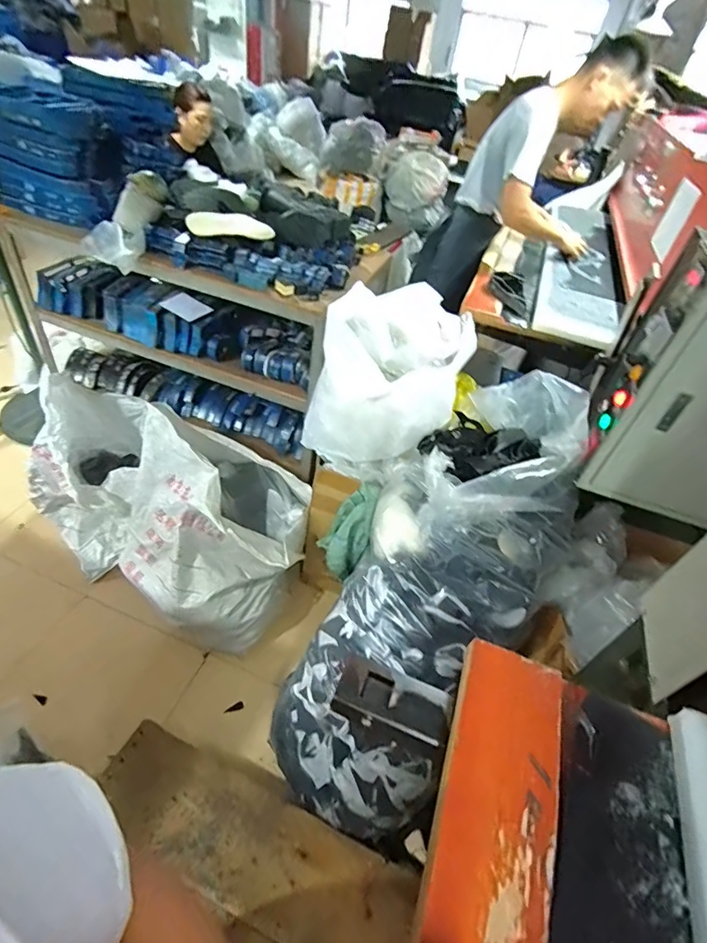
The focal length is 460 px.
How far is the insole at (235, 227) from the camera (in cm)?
132.9
